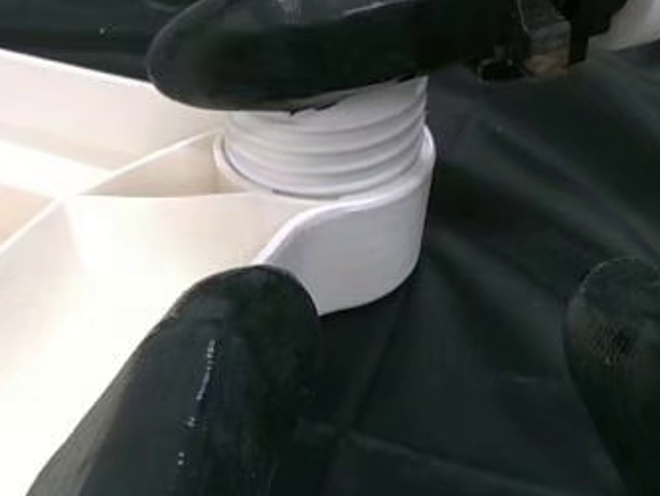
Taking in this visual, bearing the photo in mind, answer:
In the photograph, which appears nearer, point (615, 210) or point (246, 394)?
point (246, 394)

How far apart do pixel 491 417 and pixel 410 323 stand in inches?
1.60

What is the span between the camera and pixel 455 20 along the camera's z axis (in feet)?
0.532

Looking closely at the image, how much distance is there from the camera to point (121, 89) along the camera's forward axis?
0.233 m

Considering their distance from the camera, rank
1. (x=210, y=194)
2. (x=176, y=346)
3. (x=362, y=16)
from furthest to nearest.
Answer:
(x=210, y=194), (x=362, y=16), (x=176, y=346)

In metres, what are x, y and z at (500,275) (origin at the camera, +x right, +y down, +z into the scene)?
(0.056, 0.009, 0.262)

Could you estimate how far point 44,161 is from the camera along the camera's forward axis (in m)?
0.245

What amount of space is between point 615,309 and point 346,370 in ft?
0.501

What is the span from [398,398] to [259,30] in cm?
11.6

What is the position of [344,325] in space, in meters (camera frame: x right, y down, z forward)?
(0.005, 0.023, 0.247)

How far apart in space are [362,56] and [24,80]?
0.400 feet

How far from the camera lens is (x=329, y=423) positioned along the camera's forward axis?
0.222m

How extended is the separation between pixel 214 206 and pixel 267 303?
0.130 m

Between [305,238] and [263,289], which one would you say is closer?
[263,289]

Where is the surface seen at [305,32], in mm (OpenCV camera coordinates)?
(-5, -42, 158)

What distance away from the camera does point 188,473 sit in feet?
0.203

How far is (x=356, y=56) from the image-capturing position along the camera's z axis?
0.531ft

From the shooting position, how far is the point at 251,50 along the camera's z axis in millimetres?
161

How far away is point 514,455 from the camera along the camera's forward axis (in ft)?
0.710

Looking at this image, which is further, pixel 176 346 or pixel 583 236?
pixel 583 236

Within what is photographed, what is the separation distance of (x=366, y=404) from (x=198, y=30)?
0.376ft

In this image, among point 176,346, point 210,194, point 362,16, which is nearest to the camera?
point 176,346

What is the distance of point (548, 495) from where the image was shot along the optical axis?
0.680 feet
